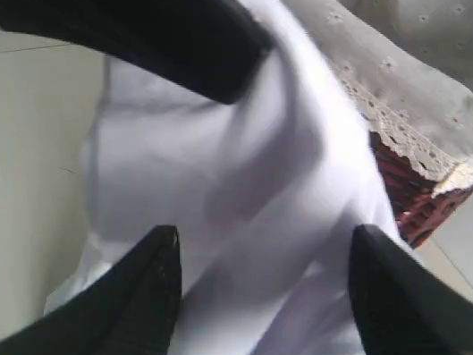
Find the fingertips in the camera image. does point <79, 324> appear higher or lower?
Lower.
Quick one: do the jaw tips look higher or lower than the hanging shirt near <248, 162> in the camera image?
Lower.
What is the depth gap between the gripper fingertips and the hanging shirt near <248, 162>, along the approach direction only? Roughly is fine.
~3 cm.
